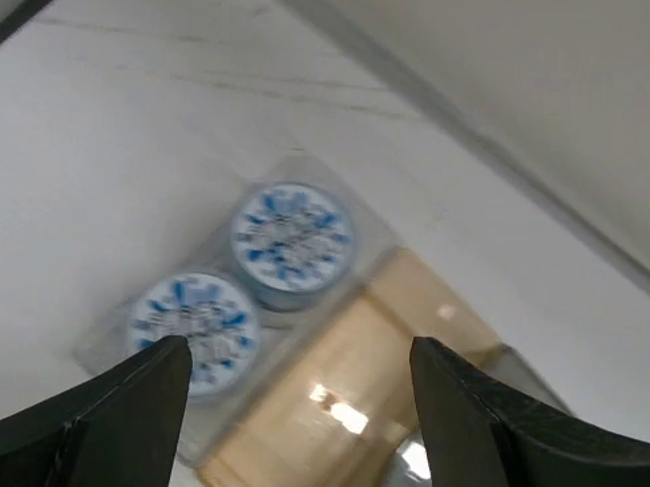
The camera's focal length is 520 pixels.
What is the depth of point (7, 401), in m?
0.29
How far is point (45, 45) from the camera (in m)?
0.34
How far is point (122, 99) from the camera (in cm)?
33.8
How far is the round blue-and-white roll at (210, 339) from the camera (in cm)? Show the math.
Real span ≈ 6.0 cm
Opposite edges: (147, 291), (248, 367)
Span in the image = √((248 - 147)² + (367 - 291)²) = 126 px
Distance from the camera = focal length · real span / span in the image = 520 · 6.0 / 126 = 24.8 cm
